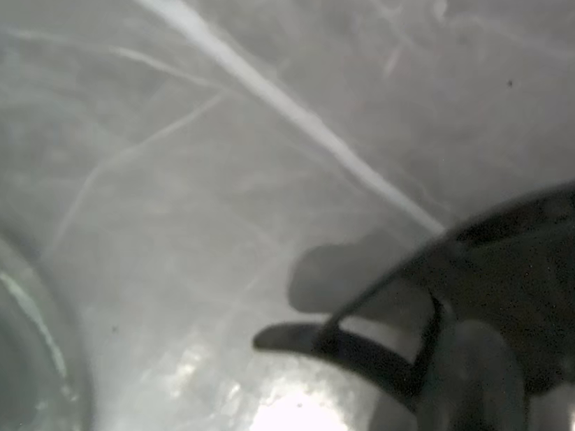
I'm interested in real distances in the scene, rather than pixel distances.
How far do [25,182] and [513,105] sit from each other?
3.43 inches

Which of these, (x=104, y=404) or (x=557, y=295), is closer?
(x=557, y=295)

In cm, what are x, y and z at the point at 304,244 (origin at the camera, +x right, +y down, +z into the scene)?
(0.4, 0.5, 9.1)

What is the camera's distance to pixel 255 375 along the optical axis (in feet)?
0.327

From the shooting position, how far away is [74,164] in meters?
0.101

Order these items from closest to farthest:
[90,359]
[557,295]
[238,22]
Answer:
1. [557,295]
2. [238,22]
3. [90,359]

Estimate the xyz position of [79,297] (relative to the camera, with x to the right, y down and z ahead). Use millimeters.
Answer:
(-36, 14, 106)

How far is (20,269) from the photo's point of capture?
0.108 meters

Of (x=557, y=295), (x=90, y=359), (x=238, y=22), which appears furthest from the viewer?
(x=90, y=359)

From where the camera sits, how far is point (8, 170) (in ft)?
0.343

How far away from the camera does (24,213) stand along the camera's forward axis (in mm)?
105

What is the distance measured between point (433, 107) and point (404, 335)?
1.57 inches

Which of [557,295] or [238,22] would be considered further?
[238,22]

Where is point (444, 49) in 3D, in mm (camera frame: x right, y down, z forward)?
(26, -26, 76)

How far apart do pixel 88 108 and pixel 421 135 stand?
2.26 inches

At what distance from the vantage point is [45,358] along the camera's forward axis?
10.9 cm

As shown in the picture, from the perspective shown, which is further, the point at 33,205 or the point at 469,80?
the point at 33,205

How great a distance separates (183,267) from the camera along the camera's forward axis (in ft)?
0.324

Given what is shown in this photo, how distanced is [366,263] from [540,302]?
0.108 feet

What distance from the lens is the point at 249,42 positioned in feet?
0.283

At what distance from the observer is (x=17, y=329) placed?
0.109 meters
